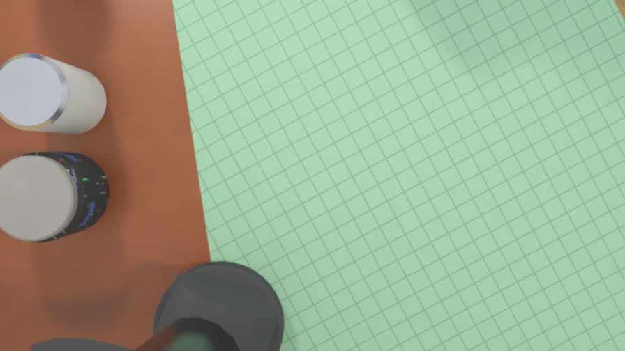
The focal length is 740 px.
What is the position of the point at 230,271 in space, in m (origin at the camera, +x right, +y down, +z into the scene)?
(-0.080, 0.094, 0.714)

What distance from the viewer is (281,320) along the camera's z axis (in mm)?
718

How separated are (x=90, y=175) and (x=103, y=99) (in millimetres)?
85

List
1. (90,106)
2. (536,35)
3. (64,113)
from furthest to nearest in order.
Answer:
(536,35), (90,106), (64,113)

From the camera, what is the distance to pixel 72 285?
0.751 metres

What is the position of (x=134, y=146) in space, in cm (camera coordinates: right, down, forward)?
(-18.1, -2.9, 74.6)

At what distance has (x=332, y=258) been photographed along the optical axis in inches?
29.50

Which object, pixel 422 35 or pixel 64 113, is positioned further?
pixel 422 35

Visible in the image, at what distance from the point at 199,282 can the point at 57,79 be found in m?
0.212

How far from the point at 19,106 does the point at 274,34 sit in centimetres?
25.5

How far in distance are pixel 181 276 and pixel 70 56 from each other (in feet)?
0.873

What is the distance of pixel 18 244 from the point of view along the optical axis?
2.460 ft

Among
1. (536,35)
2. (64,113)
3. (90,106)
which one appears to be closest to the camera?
(64,113)

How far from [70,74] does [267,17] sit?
0.204 metres

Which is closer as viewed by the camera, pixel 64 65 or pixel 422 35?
pixel 64 65

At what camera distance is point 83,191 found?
659mm

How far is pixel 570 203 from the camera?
0.746 meters

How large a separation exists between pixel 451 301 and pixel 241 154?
0.857 ft

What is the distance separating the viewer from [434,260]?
749 millimetres

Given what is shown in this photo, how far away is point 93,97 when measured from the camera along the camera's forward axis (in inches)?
27.49

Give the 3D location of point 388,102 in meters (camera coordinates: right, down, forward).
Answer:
(0.077, -0.074, 0.744)

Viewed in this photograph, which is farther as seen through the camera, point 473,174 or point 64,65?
point 473,174

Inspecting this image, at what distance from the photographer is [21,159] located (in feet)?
2.096
